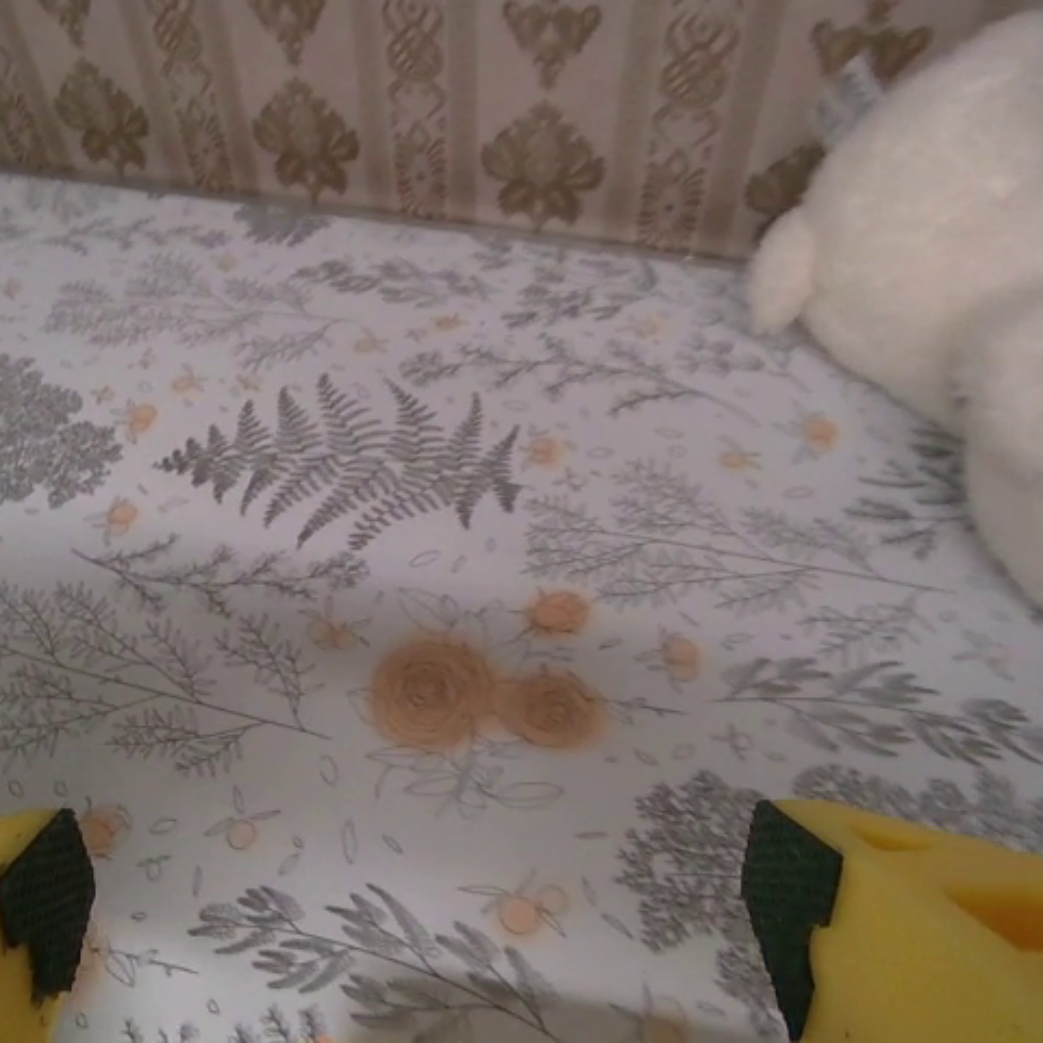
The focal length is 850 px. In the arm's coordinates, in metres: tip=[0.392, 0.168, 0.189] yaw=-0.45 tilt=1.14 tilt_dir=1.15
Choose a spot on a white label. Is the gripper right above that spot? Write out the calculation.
White label: pixel (852, 92)
Going straight down, the gripper lands: below the picture
Gap right in the picture: about 0.176 m
Gap up in the picture: about 0.309 m
Picture right, in the arm's axes = (cos(yaw), sin(yaw)) = (cos(-0.45), sin(-0.45)) = (0.900, -0.435)
Picture up, in the arm's axes = (-sin(yaw), cos(yaw)) = (0.435, 0.900)
Move = gap right * picture right + gap up * picture up = 0.176 * (0.900, -0.435) + 0.309 * (0.435, 0.900) = (0.293, 0.202) m
Target = tip + move = (0.392, 0.168) + (0.293, 0.202) = (0.685, 0.370) m
Length of the move = sqrt(0.293^2 + 0.202^2) = 0.356 m
Lined up (within 0.02 m)? 0.356 >= 0.02, so no
